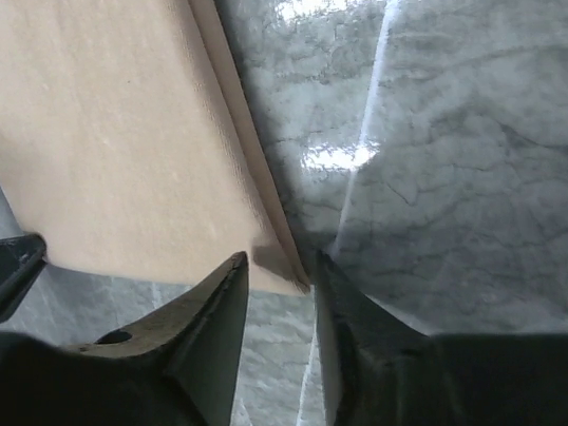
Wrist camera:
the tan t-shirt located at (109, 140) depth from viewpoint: 7.4 in
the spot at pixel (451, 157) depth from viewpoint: 4.2 in
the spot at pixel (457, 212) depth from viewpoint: 4.4 in
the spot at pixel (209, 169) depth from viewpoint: 6.0 in
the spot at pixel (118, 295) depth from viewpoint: 11.2 in
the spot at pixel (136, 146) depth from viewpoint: 6.9 in
